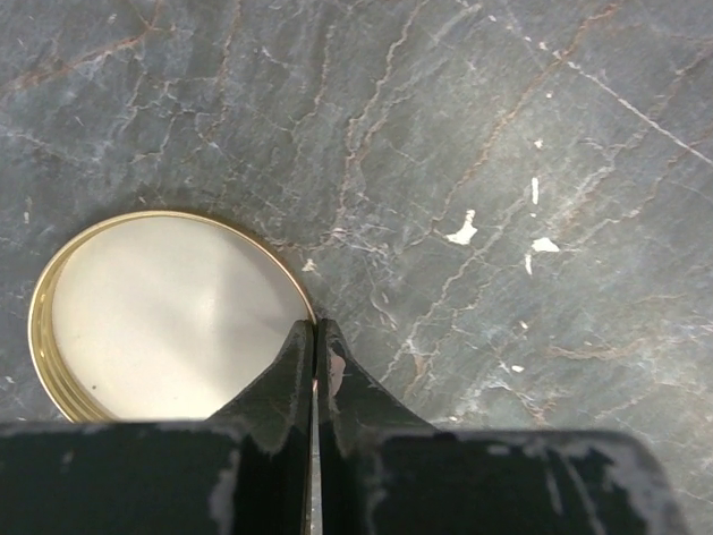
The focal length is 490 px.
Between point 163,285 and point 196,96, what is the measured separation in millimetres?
54

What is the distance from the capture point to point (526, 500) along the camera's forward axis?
3.1 centimetres

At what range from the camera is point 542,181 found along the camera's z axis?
0.142 m

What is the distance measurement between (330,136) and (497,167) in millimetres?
47

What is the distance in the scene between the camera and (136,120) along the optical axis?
0.126 m

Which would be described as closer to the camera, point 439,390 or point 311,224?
point 311,224

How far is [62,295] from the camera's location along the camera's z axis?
0.460 ft

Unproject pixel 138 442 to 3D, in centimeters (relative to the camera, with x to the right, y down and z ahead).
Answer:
(-1.5, 1.2, 3.2)

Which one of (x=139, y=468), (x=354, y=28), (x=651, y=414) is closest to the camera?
(x=139, y=468)

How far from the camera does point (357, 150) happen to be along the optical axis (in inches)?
5.29

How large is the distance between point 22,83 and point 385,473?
14.0 cm

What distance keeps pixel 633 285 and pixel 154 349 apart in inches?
5.88

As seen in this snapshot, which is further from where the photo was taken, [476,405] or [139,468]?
[476,405]

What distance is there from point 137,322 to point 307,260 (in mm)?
55

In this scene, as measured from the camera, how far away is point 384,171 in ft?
0.450

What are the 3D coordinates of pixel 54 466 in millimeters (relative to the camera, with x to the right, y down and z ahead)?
(-20, 13, 30)

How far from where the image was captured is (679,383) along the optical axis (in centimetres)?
17.1

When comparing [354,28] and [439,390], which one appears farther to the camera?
[439,390]

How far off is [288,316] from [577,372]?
97 mm

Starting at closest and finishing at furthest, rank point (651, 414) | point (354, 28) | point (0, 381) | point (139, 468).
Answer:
point (139, 468) < point (354, 28) < point (0, 381) < point (651, 414)

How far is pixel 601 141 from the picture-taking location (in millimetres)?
139

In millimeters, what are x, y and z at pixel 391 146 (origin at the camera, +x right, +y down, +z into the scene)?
(9, -33, 135)

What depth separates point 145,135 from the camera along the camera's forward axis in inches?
5.04
